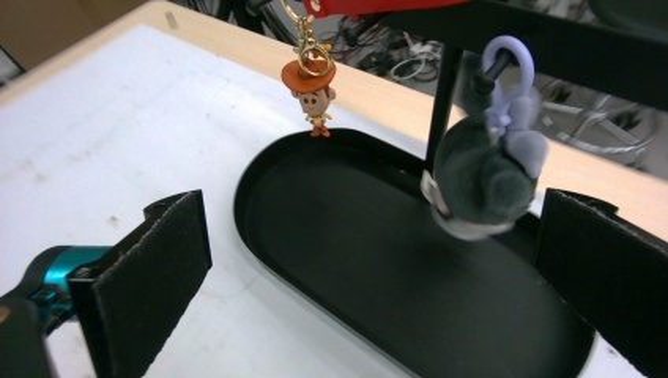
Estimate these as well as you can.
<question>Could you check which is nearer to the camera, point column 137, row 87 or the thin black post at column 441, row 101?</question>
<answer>thin black post at column 441, row 101</answer>
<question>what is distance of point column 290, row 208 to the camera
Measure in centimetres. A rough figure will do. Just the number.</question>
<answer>33</answer>
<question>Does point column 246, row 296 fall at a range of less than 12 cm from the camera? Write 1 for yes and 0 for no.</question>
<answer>0</answer>
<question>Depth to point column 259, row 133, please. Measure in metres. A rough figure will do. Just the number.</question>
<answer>0.39</answer>
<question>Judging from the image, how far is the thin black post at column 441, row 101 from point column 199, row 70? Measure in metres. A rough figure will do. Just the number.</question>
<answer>0.37</answer>
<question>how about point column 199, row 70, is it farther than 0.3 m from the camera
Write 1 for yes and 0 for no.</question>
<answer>1</answer>
